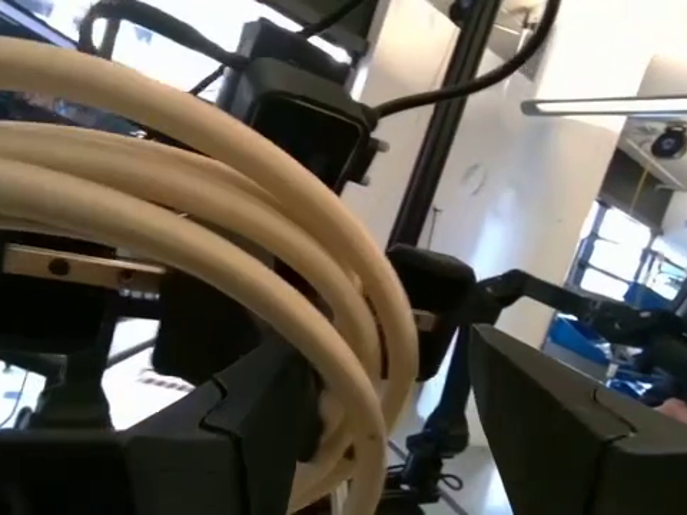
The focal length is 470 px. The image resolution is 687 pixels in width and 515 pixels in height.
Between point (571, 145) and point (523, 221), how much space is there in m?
0.693

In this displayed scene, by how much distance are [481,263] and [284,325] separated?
372.5 cm

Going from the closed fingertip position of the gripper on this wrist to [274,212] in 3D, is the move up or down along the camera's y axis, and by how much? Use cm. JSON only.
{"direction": "up", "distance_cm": 2.8}

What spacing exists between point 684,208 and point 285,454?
585.1 centimetres

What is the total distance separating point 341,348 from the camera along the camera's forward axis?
3.33 inches

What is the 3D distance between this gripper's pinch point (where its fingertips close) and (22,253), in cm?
11.8

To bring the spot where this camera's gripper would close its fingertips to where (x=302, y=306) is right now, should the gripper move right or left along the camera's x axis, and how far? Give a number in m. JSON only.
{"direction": "left", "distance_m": 0.018}

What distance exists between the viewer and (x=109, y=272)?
0.508 feet

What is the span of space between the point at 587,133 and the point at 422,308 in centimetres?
396.0

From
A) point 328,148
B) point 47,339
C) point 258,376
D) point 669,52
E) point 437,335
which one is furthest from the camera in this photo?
point 669,52

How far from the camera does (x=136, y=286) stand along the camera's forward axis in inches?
6.31

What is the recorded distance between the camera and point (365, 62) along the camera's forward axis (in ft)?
10.626

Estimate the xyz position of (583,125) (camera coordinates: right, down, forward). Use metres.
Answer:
(1.854, -1.024, 3.557)

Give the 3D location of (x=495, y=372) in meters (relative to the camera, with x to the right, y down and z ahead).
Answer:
(0.029, 0.022, 0.088)

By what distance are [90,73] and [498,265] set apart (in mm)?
3801

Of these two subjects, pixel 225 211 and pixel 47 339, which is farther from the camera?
pixel 47 339

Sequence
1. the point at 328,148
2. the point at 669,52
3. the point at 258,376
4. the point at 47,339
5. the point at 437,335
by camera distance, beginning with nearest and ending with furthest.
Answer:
the point at 258,376 < the point at 47,339 < the point at 328,148 < the point at 437,335 < the point at 669,52

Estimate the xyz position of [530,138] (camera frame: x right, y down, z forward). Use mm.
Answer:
(1420, -908, 3509)

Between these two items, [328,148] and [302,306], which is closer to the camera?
[302,306]

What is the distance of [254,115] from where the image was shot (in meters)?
0.175

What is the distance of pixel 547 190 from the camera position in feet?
11.809

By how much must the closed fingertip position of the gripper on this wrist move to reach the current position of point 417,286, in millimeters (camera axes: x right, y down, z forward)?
(24, -6, 108)

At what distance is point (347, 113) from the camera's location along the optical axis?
18.3 cm

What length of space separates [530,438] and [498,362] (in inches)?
0.60

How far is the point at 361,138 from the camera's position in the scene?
7.42 inches

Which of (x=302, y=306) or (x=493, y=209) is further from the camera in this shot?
(x=493, y=209)

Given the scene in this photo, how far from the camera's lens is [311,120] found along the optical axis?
18.0 cm
